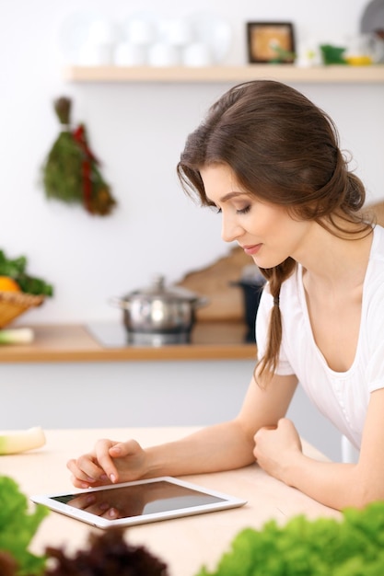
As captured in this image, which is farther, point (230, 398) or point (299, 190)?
point (230, 398)

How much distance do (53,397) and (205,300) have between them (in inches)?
23.6

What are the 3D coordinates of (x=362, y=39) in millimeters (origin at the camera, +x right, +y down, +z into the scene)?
(619, -906, 3441)

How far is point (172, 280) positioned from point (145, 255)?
0.14m

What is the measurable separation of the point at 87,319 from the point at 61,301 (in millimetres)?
117

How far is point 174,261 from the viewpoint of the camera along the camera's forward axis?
3502 mm

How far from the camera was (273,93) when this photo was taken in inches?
56.5

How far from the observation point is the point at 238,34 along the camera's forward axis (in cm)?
348

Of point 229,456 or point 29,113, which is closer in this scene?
point 229,456

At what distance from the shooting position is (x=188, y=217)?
3.51m

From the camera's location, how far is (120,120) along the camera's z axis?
343 cm

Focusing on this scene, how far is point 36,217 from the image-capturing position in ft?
11.1

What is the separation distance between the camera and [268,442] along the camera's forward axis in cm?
155

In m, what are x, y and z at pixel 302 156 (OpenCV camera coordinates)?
(0.17, -0.20, 1.43)

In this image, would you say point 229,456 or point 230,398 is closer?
point 229,456

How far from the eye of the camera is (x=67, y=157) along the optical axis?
3314 millimetres

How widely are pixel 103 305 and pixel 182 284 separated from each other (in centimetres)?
30

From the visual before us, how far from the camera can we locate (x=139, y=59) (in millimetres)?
3232

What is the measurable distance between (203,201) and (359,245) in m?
0.27

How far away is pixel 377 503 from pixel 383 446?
688 millimetres

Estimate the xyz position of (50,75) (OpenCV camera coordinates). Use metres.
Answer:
(-0.51, -0.76, 3.38)
